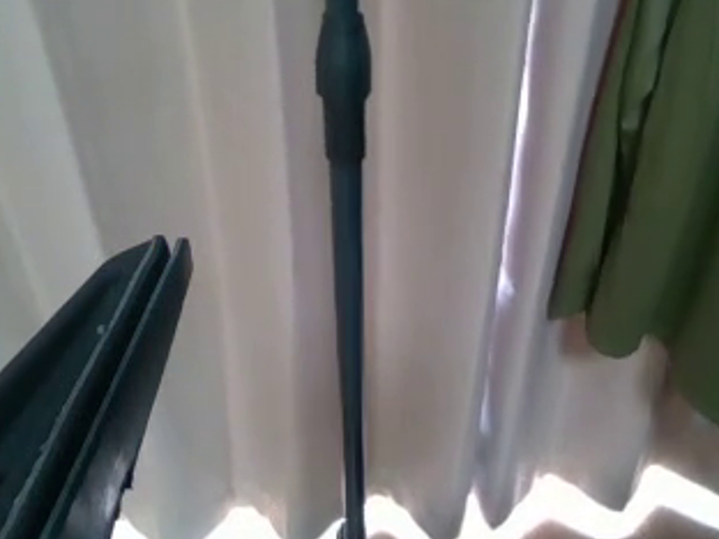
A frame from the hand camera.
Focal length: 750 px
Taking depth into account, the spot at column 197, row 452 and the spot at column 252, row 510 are 17.8 centimeters apart.
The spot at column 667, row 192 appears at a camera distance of 67.6 centimeters.
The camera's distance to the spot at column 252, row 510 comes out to 114.1 centimeters.
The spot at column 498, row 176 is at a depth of 72.4 centimeters.
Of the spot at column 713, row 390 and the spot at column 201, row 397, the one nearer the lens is the spot at column 713, row 390.
